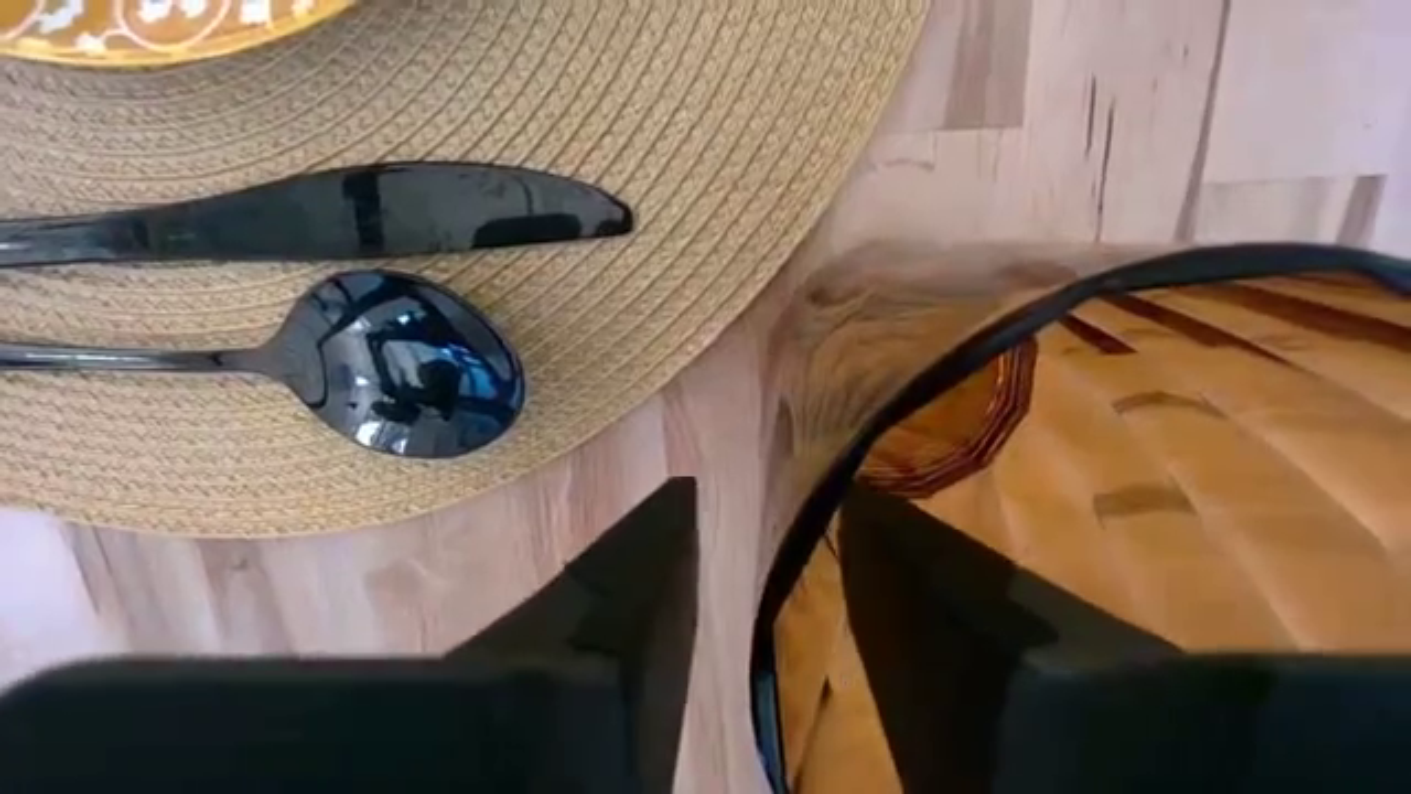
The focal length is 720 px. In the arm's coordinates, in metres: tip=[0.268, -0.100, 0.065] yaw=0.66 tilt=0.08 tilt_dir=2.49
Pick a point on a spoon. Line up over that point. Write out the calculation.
Spoon: at (408, 365)
Spot straight below the gripper: (747, 391)
Error right in the picture ≈ -0.076 m
Error up in the picture ≈ 0.012 m
Picture right, in the arm's axes = (cos(yaw), sin(yaw)) = (cos(0.66), sin(0.66)) = (0.790, 0.613)
Picture up, in the arm's axes = (-sin(yaw), cos(yaw)) = (-0.613, 0.790)
Move = error right × picture right + error up × picture up = -0.076 × (0.790, 0.613) + 0.012 × (-0.613, 0.790) = (-0.067, -0.037) m
Goal = tip + move = (0.268, -0.100) + (-0.067, -0.037) = (0.201, -0.137) m
Length of the move = √((-0.067)² + (-0.037)²) = 0.077 m
Lined up before moving (within 0.02 m)? 0.077 ≥ 0.02, so no
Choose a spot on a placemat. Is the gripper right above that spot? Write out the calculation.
Placemat: at (662, 331)
Spot straight below the gripper: (747, 391)
Error right in the picture ≈ -0.022 m
Error up in the picture ≈ 0.016 m
Picture right, in the arm's axes = (cos(yaw), sin(yaw)) = (cos(0.66), sin(0.66)) = (0.790, 0.613)
Picture up, in the arm's axes = (-sin(yaw), cos(yaw)) = (-0.613, 0.790)
Move = error right × picture right + error up × picture up = -0.022 × (0.790, 0.613) + 0.016 × (-0.613, 0.790) = (-0.027, -0.001) m
Goal = tip + move = (0.268, -0.100) + (-0.027, -0.001) = (0.241, -0.101) m
Length of the move = √((-0.027)² + (-0.001)²) = 0.027 m
Lined up (within 0.02 m)? 0.027 ≥ 0.02, so no
